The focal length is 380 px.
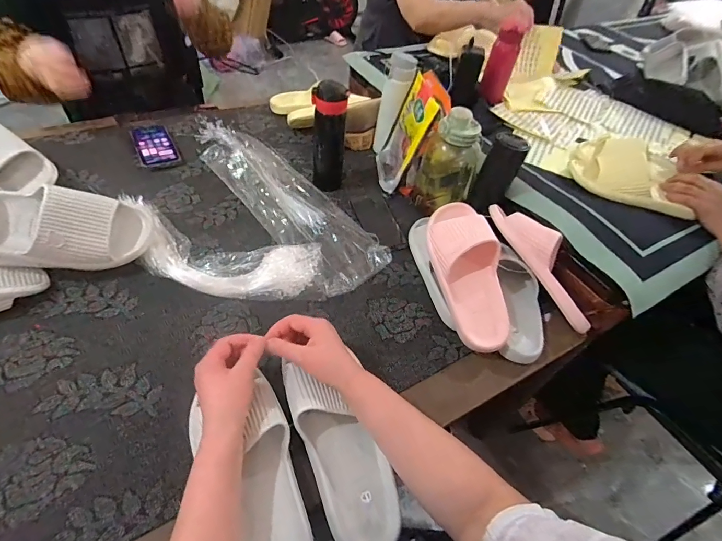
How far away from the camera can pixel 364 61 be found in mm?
1085

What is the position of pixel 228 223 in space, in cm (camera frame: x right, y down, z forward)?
(-25.8, -9.2, 74.2)

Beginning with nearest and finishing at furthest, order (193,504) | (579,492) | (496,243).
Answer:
(193,504) → (496,243) → (579,492)

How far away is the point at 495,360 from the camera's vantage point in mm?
603

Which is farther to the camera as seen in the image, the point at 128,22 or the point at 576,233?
the point at 128,22

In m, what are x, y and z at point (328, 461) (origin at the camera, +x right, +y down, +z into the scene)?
(-0.039, 0.233, 0.465)

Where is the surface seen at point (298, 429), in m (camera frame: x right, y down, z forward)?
(-0.075, 0.190, 0.456)

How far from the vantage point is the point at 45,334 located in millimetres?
550

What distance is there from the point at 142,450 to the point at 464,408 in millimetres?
427

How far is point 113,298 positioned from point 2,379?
0.16 m

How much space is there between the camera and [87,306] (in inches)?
23.14

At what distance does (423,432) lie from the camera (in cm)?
45.5

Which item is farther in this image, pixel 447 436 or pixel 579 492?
pixel 579 492

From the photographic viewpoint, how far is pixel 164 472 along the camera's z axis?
0.45 meters

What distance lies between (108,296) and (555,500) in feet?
4.02

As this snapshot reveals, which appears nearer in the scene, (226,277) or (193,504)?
(193,504)

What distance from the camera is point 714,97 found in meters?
1.01

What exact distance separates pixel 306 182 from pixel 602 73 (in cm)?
107.9

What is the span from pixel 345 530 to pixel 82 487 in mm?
303

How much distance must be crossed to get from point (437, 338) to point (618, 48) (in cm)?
138.2

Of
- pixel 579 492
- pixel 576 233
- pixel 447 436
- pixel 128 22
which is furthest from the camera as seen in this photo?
pixel 579 492

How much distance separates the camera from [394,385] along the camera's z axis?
0.56m

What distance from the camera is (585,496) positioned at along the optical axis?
109.0 cm
